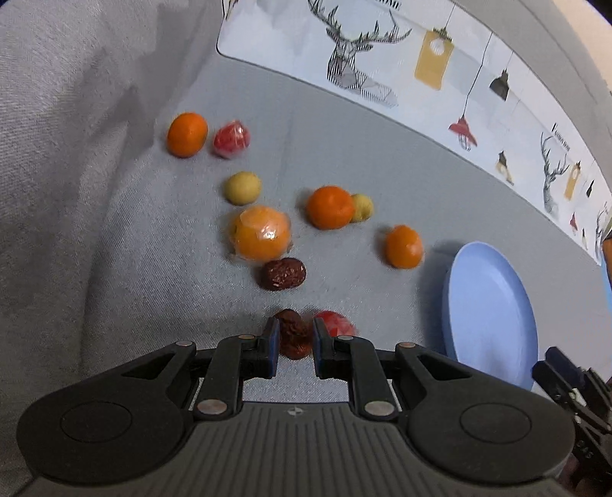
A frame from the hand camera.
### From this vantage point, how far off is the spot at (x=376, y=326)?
The spot at (x=376, y=326) lies at roughly 21.6 centimeters from the camera.

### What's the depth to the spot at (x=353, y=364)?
The distance from the camera to the spot at (x=353, y=364) comes out to 8.3 centimeters.

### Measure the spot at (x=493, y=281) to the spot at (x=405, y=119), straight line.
From the spot at (x=493, y=281) to the spot at (x=405, y=119) it is 26.9 centimeters.

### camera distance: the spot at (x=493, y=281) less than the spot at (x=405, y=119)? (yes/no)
Yes

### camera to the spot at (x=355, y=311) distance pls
In this image, the depth of the spot at (x=355, y=311) is roughly 21.6 centimeters.

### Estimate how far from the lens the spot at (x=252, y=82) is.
The distance from the camera to the spot at (x=252, y=82) comes out to 28.6 centimeters.

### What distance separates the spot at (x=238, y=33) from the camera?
From the lens, the spot at (x=238, y=33) is about 30.2 centimeters away.

